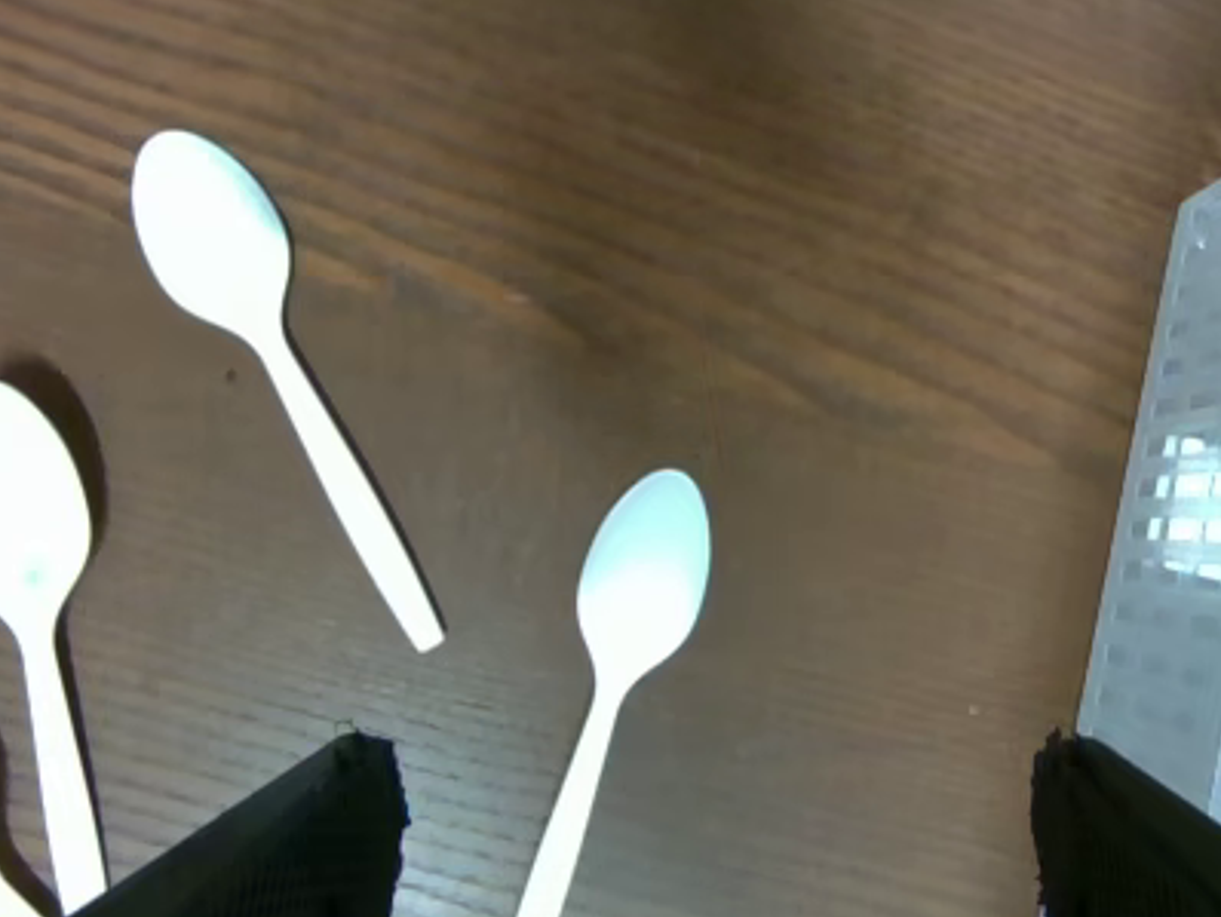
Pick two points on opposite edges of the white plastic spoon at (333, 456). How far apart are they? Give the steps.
Physical size ~ 16.9 cm
Edge pixels: (156, 137), (436, 641)
Apparent size = sqrt((436 - 156)**2 + (641 - 137)**2) = 577 px
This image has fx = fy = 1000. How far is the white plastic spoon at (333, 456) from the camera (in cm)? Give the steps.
Depth = focal length * physical size / apparent size = 1000 * 16.9 / 577 = 29.3 cm
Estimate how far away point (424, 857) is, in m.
0.29
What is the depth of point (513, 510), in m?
0.30
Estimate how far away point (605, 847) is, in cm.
29.8
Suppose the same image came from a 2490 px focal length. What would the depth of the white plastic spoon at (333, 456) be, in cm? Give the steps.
Depth = focal length * physical size / apparent size = 2490 * 16.9 / 577 = 72.9 cm
